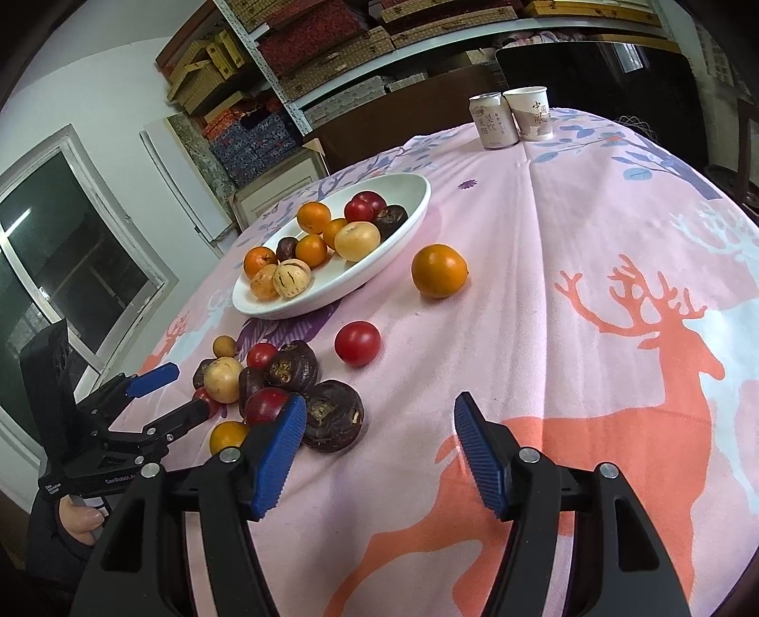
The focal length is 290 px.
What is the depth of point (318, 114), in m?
1.08
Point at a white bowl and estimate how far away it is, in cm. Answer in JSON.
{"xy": [407, 185], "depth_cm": 31.8}
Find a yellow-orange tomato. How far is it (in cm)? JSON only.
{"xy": [314, 215], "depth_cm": 35.8}
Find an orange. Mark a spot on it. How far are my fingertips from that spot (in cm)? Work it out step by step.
Where the fingertips would meet: at (384, 404), depth ≈ 12.9 cm
Orange: at (439, 268), depth ≈ 18.6 cm
Forward = object depth - fingertip depth = 18.6 - 12.9 = 5.7 cm
Right of the fingertips ≈ 3.6 cm
Down from the fingertips ≈ -7.2 cm
Straight-line distance = √(forward² + right² + down²) = √(5.7² + 3.6² + (-7.2)²) = 9.9 cm
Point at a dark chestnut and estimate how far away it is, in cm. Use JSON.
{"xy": [333, 403], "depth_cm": 15.4}
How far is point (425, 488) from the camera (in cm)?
11.7
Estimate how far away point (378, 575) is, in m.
0.09
